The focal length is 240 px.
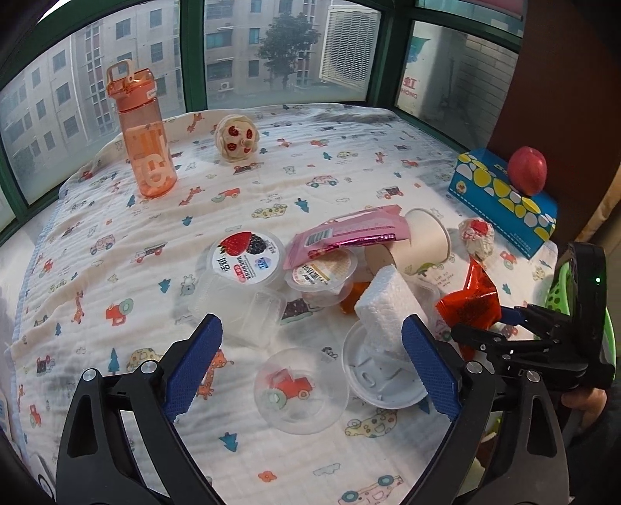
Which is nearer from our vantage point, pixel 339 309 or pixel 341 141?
pixel 339 309

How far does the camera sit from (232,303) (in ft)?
0.75

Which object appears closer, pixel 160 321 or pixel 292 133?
pixel 160 321

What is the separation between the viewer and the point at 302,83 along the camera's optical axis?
59.2 cm

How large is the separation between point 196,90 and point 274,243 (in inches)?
19.00

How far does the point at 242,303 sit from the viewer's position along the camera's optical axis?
0.761ft

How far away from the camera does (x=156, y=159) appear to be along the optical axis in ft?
0.97

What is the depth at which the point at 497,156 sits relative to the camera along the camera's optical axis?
0.39 meters

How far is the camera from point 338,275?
0.22 meters

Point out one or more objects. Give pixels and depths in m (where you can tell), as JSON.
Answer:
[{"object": "clear dome lid", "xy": [300, 390]}, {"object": "foam block", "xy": [388, 310], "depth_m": 0.168}, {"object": "pink wrapper", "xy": [349, 232], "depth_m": 0.228}, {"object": "clear tub", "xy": [241, 310]}, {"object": "white lid", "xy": [382, 375], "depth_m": 0.193}]

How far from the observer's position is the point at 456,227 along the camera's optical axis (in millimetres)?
342

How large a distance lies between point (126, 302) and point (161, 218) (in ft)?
0.47

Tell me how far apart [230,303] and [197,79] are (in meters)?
0.54

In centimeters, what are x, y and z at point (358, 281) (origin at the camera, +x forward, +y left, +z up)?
(26.6, -5.2, -3.4)

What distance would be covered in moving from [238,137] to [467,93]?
46.92 inches

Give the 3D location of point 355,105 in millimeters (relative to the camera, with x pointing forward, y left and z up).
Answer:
(678, -142, 479)

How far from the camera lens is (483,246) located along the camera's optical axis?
274 millimetres

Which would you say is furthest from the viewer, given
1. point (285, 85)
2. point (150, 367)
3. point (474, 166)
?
point (285, 85)
